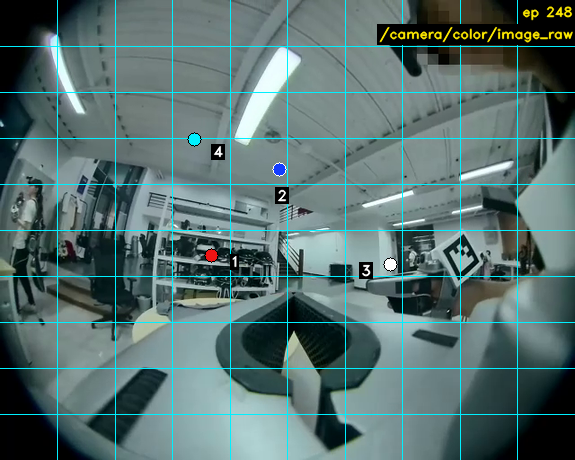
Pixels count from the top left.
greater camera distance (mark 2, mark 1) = mark 2
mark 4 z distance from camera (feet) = 5.5
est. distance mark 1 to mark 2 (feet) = 6.5
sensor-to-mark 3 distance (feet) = 15.1
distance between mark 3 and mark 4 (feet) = 22.5
